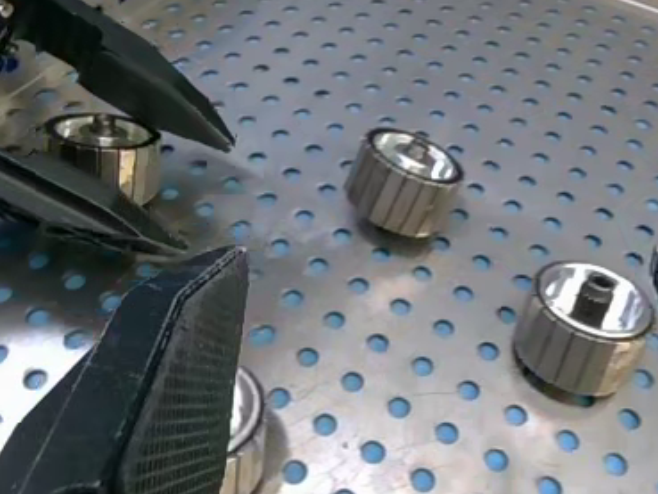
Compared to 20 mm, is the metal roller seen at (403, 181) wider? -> Yes.
